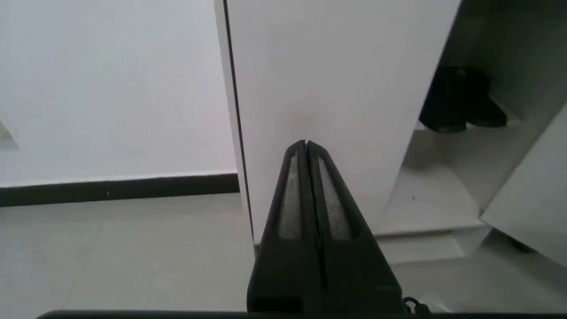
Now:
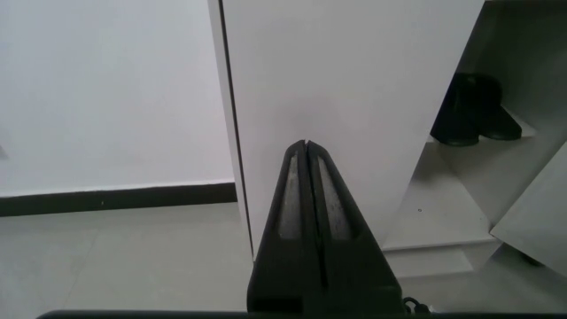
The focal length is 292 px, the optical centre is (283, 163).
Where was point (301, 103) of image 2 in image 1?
[299, 87]
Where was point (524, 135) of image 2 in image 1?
[510, 122]
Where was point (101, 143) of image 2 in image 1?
[107, 134]
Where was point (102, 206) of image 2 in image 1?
[107, 196]
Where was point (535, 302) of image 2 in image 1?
[523, 285]
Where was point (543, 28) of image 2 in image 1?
[526, 22]
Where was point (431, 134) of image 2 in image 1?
[421, 122]
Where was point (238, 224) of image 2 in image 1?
[239, 213]
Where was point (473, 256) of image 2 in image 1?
[464, 242]
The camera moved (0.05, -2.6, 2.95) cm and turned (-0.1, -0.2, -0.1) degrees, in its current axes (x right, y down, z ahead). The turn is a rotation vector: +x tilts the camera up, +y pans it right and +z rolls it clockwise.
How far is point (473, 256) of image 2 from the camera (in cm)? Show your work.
Same point in image 1: (464, 242)
Lens distortion: small
Corrected for the turn = (464, 242) rotated by (0.1, 0.2, 0.1) degrees = (465, 242)
Disparity in y = 242 − 256 = -14 px
Pixels from centre = 242 − 163 = 79 px
Depth = (focal length × move down − pixels from centre × move ahead) ÷ disparity = (292 × (-2.6) − 79 × 2.95) ÷ (-14) = (-759.2 − 233.05) ÷ (-14) = -992.25 ÷ (-14) = 70.9 cm
